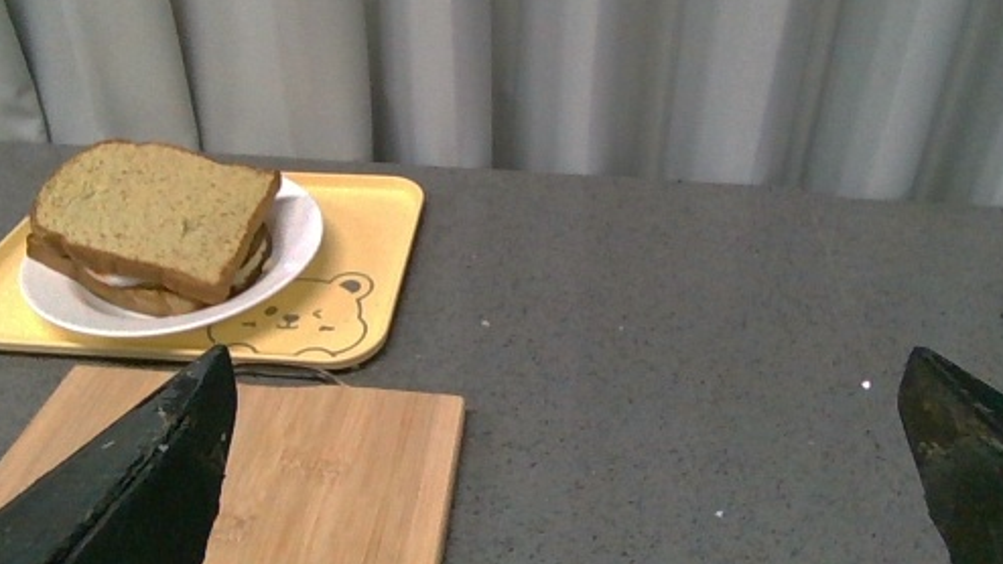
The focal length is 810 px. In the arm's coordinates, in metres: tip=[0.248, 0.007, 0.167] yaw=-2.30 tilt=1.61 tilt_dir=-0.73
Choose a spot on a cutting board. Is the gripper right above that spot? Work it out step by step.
Cutting board: at (323, 556)
Going straight down, the gripper lands: below the picture
Gap right in the picture ≈ -0.089 m
Gap up in the picture ≈ 0.169 m
Picture right, in the arm's axes = (cos(yaw), sin(yaw)) = (cos(-2.30), sin(-2.30)) = (-0.666, -0.746)
Picture up, in the arm's axes = (-sin(yaw), cos(yaw)) = (0.746, -0.666)
Move = gap right · picture right + gap up · picture up = -0.089 · (-0.666, -0.746) + 0.169 · (0.746, -0.666) = (0.185, -0.046) m
Goal = tip + move = (0.248, 0.007) + (0.185, -0.046) = (0.433, -0.039) m
Length of the move = √(0.185² + (-0.046)²) = 0.191 m
Lined up (within 0.02 m)? 0.191 ≥ 0.02, so no
